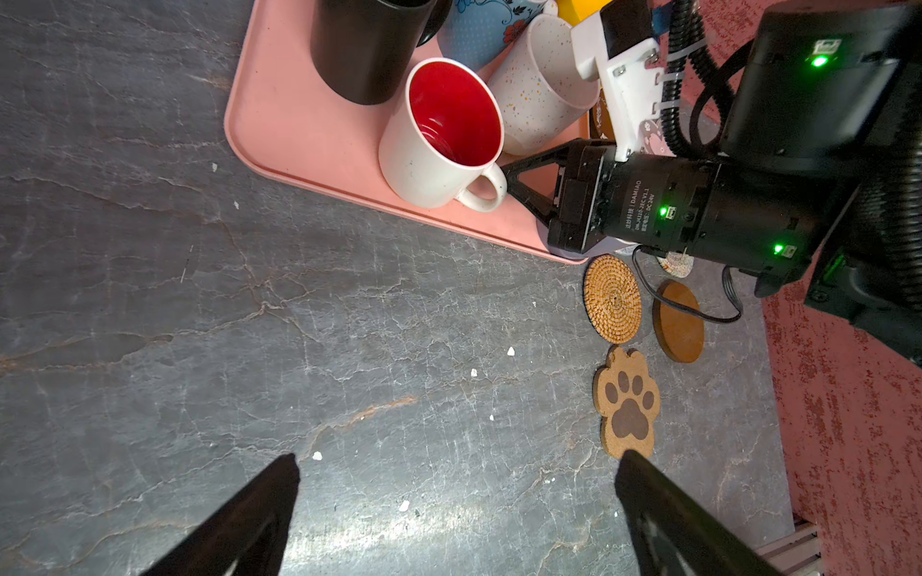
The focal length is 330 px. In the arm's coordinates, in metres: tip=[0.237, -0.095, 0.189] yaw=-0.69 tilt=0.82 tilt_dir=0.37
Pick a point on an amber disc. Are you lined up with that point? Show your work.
Amber disc: pixel (610, 284)
Spot straight below the gripper: (344, 407)
Offset right in the picture ~ 0.318 m
Offset up in the picture ~ 0.122 m
Picture right, in the arm's axes = (cos(yaw), sin(yaw)) = (cos(-0.69), sin(-0.69)) = (0.771, -0.637)
Picture up, in the arm's axes = (-sin(yaw), cos(yaw)) = (0.637, 0.771)
Move = offset right * picture right + offset up * picture up = 0.318 * (0.771, -0.637) + 0.122 * (0.637, 0.771) = (0.323, -0.109) m
Goal = tip + move = (0.237, -0.095) + (0.323, -0.109) = (0.560, -0.204) m
Length of the move = sqrt(0.323**2 + (-0.109)**2) = 0.341 m
Lined up (within 0.02 m)? 0.341 >= 0.02, so no
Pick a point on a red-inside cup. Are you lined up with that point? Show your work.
Red-inside cup: pixel (453, 104)
Spot straight below the gripper: (344, 407)
Offset right in the picture ~ 0.065 m
Offset up in the picture ~ 0.238 m
Picture right, in the arm's axes = (cos(yaw), sin(yaw)) = (cos(-0.69), sin(-0.69)) = (0.771, -0.637)
Picture up, in the arm's axes = (-sin(yaw), cos(yaw)) = (0.637, 0.771)
Move = offset right * picture right + offset up * picture up = 0.065 * (0.771, -0.637) + 0.238 * (0.637, 0.771) = (0.202, 0.142) m
Goal = tip + move = (0.237, -0.095) + (0.202, 0.142) = (0.439, 0.047) m
Length of the move = sqrt(0.202**2 + 0.142**2) = 0.247 m
Lined up (within 0.02 m)? 0.247 >= 0.02, so no
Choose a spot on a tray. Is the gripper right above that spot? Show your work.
Tray: pixel (305, 137)
Spot straight below the gripper: (344, 407)
Offset right in the picture ~ -0.046 m
Offset up in the picture ~ 0.202 m
Picture right, in the arm's axes = (cos(yaw), sin(yaw)) = (cos(-0.69), sin(-0.69)) = (0.771, -0.637)
Picture up, in the arm's axes = (-sin(yaw), cos(yaw)) = (0.637, 0.771)
Move = offset right * picture right + offset up * picture up = -0.046 * (0.771, -0.637) + 0.202 * (0.637, 0.771) = (0.093, 0.185) m
Goal = tip + move = (0.237, -0.095) + (0.093, 0.185) = (0.330, 0.090) m
Length of the move = sqrt(0.093**2 + 0.185**2) = 0.207 m
Lined up (within 0.02 m)? 0.207 >= 0.02, so no
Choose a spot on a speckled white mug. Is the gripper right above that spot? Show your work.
Speckled white mug: pixel (542, 94)
Spot straight below the gripper: (344, 407)
Offset right in the picture ~ 0.135 m
Offset up in the picture ~ 0.245 m
Picture right, in the arm's axes = (cos(yaw), sin(yaw)) = (cos(-0.69), sin(-0.69)) = (0.771, -0.637)
Picture up, in the arm's axes = (-sin(yaw), cos(yaw)) = (0.637, 0.771)
Move = offset right * picture right + offset up * picture up = 0.135 * (0.771, -0.637) + 0.245 * (0.637, 0.771) = (0.260, 0.103) m
Goal = tip + move = (0.237, -0.095) + (0.260, 0.103) = (0.497, 0.008) m
Length of the move = sqrt(0.260**2 + 0.103**2) = 0.280 m
Lined up (within 0.02 m)? 0.280 >= 0.02, so no
